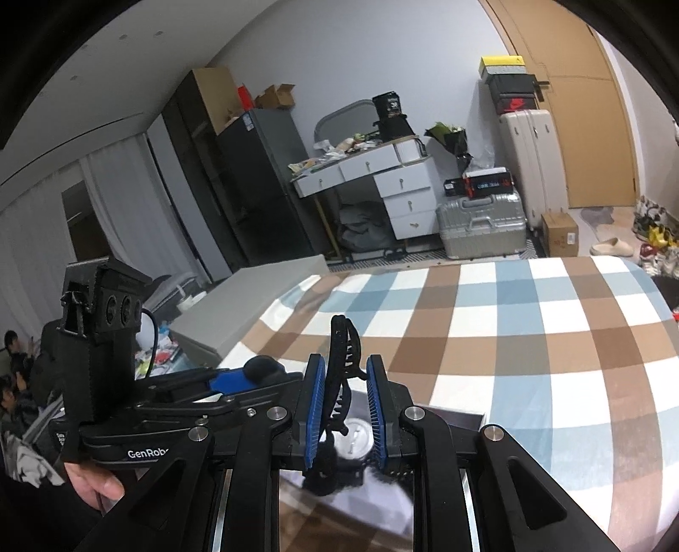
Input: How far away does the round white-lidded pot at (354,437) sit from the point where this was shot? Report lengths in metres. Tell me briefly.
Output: The depth is 0.22 meters.
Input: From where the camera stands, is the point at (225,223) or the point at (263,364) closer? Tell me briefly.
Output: Pretty sure it's the point at (263,364).
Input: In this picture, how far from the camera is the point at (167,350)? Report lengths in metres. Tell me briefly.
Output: About 0.85 meters from the camera.
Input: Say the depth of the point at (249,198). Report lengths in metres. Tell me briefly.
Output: That's 2.03 meters.
